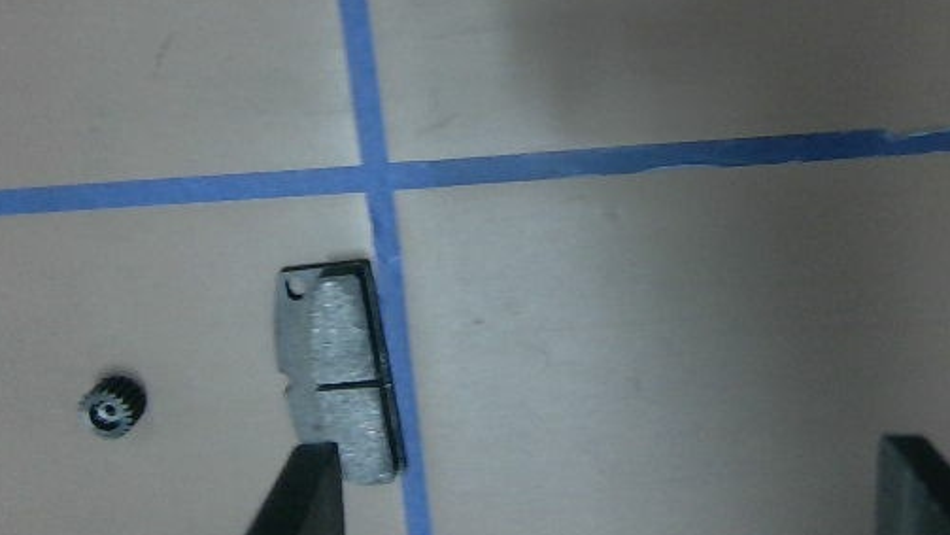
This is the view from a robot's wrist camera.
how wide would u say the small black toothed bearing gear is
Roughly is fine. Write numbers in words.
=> Two centimetres.
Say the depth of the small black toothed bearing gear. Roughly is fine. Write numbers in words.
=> Thirty-four centimetres.
